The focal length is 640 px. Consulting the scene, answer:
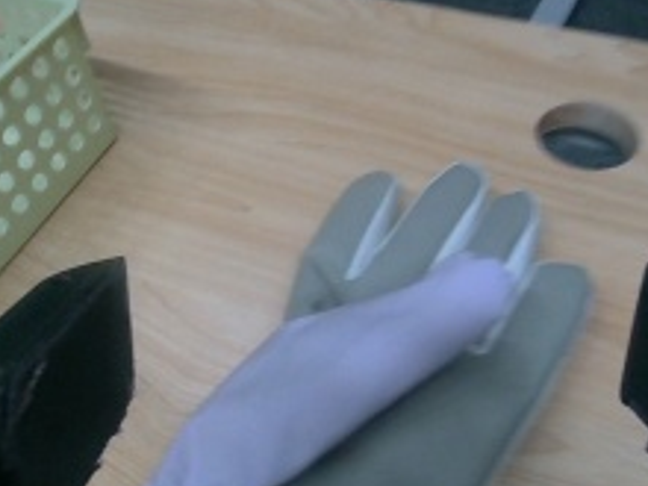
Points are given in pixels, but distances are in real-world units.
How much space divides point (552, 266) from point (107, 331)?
20.9 centimetres

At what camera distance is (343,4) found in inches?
16.57

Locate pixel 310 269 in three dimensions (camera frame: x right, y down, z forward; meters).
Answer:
(-0.005, 0.011, 0.263)

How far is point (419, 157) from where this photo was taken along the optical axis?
33.1 cm

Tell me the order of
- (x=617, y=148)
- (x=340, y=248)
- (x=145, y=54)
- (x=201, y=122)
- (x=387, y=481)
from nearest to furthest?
(x=387, y=481)
(x=340, y=248)
(x=617, y=148)
(x=201, y=122)
(x=145, y=54)

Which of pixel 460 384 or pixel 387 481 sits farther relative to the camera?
pixel 460 384

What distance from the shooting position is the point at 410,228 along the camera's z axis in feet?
0.907

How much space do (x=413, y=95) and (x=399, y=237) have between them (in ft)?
0.393

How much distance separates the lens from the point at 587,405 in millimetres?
243

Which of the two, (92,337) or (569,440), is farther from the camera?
(569,440)

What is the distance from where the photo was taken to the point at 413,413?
217 millimetres

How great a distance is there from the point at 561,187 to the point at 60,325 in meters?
0.282

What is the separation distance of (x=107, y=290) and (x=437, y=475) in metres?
0.153

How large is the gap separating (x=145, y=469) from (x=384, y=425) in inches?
3.81

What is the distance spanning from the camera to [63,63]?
299 millimetres

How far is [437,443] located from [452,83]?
22.2 cm

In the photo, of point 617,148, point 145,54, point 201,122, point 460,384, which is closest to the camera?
point 460,384

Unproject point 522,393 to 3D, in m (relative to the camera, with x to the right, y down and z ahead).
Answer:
(0.070, 0.053, 0.224)

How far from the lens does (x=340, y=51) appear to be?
392mm

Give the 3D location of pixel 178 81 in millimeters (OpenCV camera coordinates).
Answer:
(-87, -97, 386)

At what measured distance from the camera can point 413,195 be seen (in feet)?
1.036

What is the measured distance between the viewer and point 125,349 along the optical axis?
3.47 inches

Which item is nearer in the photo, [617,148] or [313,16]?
[617,148]
